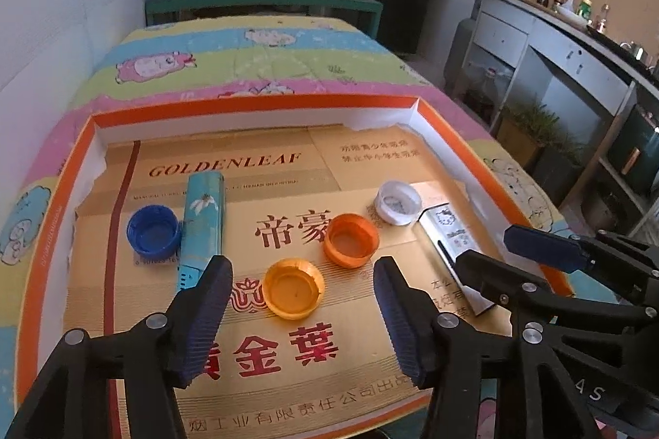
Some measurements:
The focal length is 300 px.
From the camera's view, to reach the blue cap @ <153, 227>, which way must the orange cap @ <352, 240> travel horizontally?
left
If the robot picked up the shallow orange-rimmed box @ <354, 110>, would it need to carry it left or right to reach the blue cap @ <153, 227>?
left
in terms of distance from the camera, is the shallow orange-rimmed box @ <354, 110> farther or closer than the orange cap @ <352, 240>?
farther
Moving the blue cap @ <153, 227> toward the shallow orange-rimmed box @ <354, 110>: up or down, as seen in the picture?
up
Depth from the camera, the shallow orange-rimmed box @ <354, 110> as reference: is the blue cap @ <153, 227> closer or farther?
closer
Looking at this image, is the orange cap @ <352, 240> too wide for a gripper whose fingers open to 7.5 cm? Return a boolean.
false
